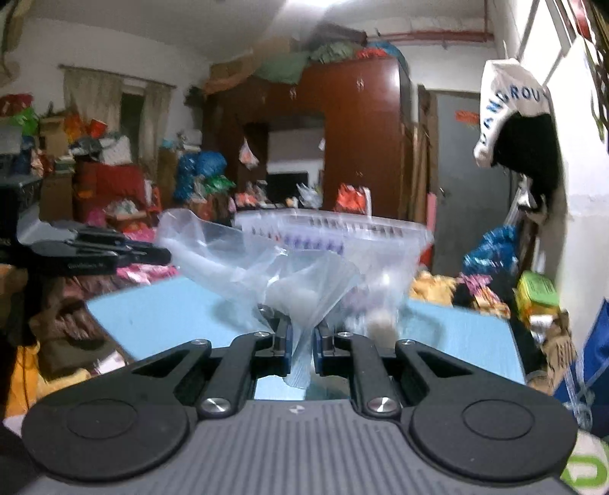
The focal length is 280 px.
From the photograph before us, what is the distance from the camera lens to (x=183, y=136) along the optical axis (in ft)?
11.589

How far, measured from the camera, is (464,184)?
238.5 cm

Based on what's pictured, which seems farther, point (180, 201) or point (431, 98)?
point (180, 201)

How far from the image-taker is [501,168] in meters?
2.168

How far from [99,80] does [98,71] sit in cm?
14.8

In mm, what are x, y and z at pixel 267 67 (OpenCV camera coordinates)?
(-406, -2256, 2879)

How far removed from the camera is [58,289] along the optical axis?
19.9cm

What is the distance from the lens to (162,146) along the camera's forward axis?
344.9 cm

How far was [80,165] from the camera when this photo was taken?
2.241 meters

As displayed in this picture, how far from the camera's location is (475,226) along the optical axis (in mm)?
2401

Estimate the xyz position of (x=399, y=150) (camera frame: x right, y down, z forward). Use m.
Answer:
(0.901, -0.952, 2.384)

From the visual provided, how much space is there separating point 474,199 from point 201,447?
293.4 centimetres

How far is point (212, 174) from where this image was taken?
3.267m

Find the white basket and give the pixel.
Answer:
(343, 232)

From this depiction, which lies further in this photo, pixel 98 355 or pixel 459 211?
pixel 459 211

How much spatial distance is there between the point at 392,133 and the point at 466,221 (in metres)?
1.111

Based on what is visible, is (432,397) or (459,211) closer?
(432,397)

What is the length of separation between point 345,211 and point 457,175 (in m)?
1.188
